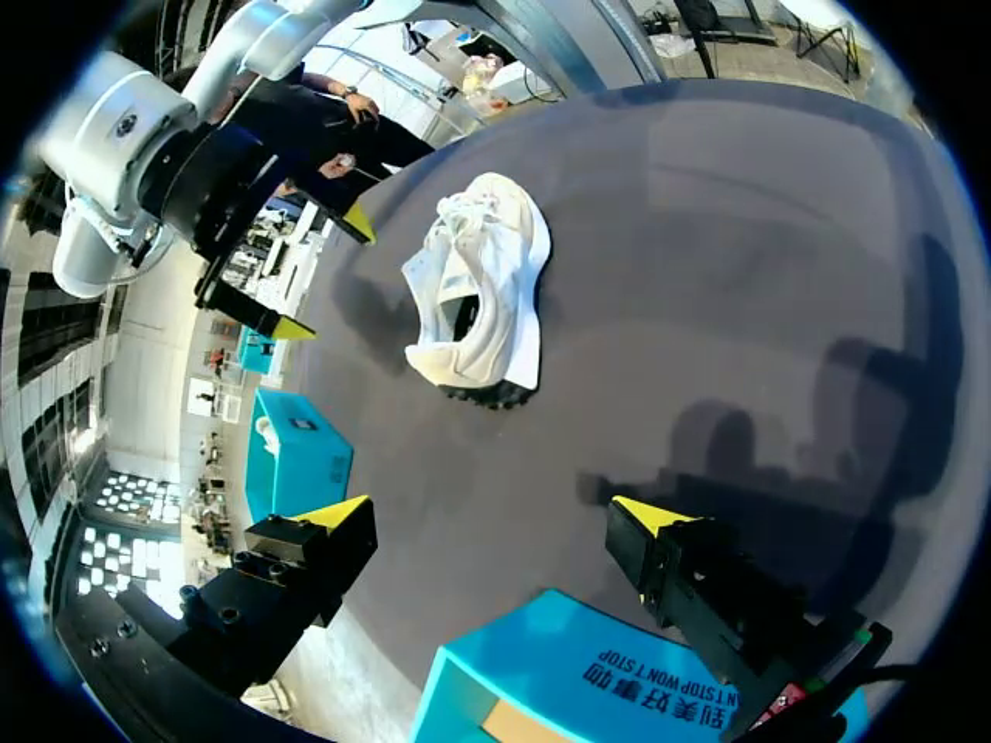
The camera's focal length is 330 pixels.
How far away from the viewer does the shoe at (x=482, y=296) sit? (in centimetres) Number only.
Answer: 27.8
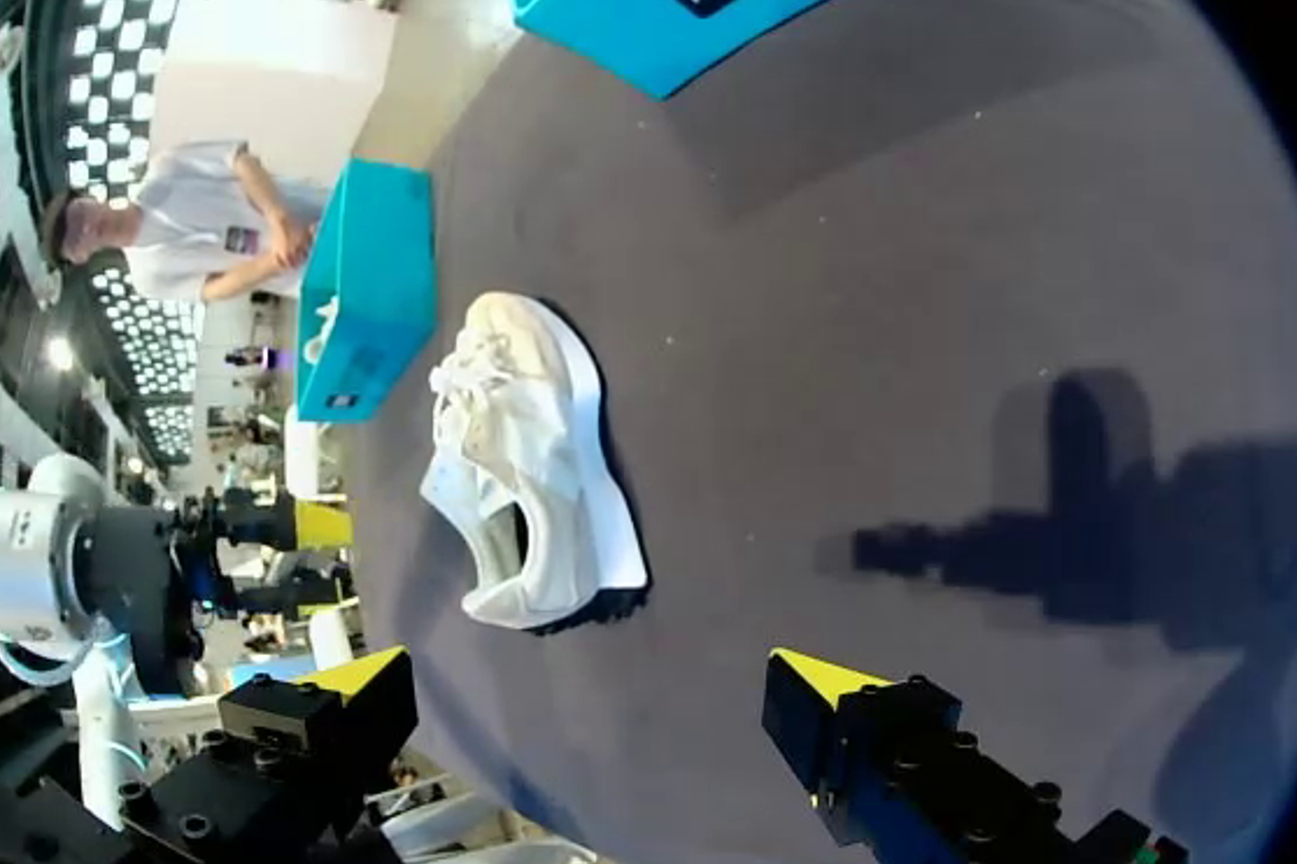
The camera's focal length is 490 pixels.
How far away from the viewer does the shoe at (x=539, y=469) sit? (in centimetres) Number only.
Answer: 31.6
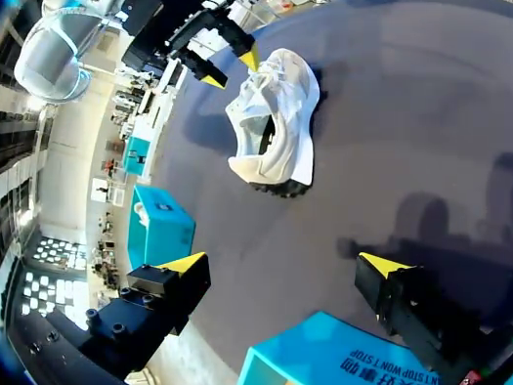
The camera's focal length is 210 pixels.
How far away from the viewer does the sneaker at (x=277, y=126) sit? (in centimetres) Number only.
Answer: 27.9
